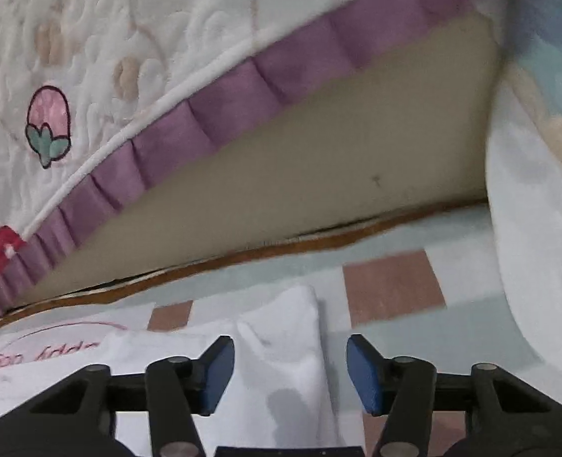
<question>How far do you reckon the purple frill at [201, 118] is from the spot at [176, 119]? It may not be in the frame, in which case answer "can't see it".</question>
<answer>20 mm</answer>
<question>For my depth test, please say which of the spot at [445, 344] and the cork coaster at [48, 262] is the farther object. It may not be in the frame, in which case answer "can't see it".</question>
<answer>can't see it</answer>
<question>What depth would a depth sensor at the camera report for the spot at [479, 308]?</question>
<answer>225 mm</answer>
